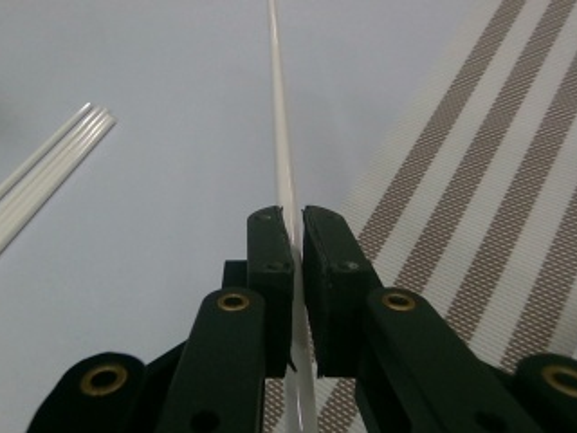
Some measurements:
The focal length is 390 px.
closer one (the striped mat @ (511, 163), the surface at (484, 307)) = The surface at (484, 307).
camera-to-surface at (211, 213) distance = 195 millimeters.
measured depth of the surface at (274, 354) = 76 millimeters.
the striped mat @ (511, 163) to the surface at (2, 55) straight line = 363 millimeters.
the surface at (572, 119) depth from viewpoint = 190 millimeters.
closest between the surface at (27, 305) and the surface at (2, 55) = The surface at (27, 305).
the surface at (314, 100) range from camera = 220 millimeters.
dist the surface at (484, 307) to the surface at (211, 213) = 126 millimeters.
